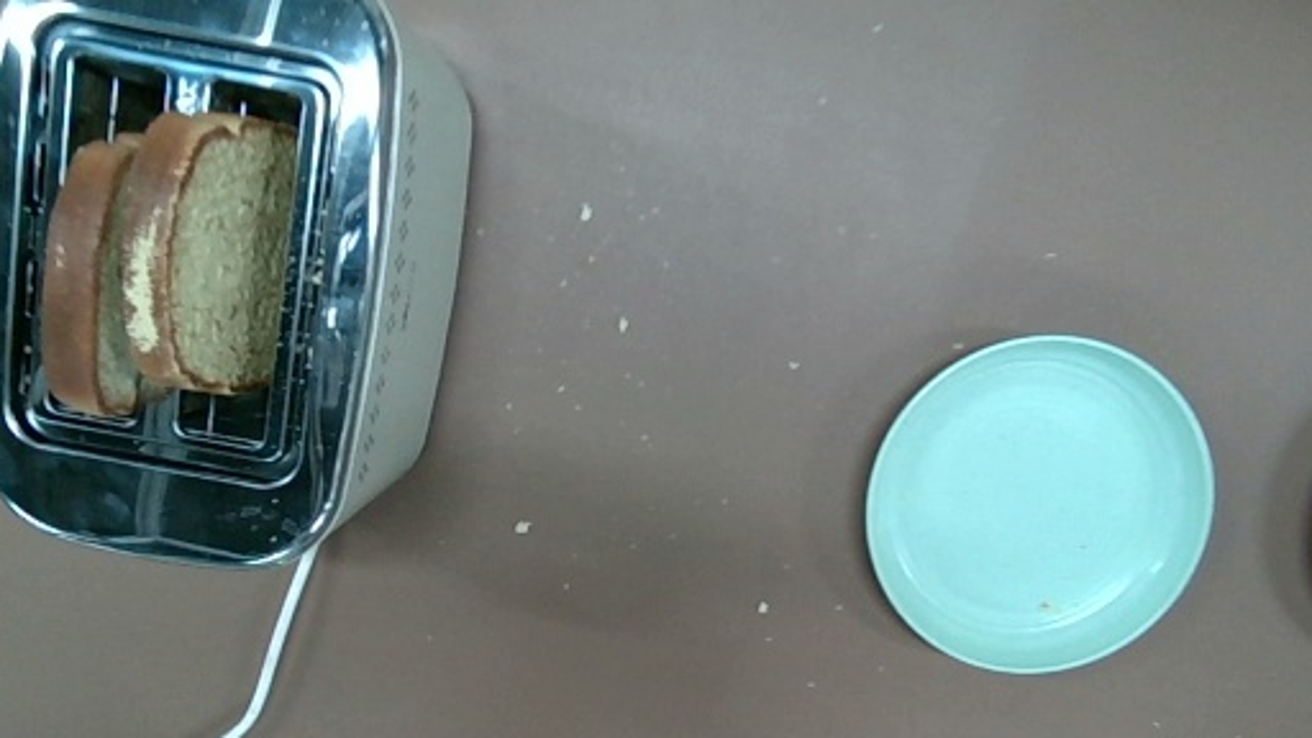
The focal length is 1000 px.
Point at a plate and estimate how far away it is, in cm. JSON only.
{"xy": [1041, 483], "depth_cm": 57.9}
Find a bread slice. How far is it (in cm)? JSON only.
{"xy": [211, 180], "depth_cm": 35.3}
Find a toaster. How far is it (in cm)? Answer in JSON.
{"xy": [137, 16], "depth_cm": 36.3}
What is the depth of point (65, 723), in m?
0.613
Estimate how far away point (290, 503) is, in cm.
40.3
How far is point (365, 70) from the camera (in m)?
0.371
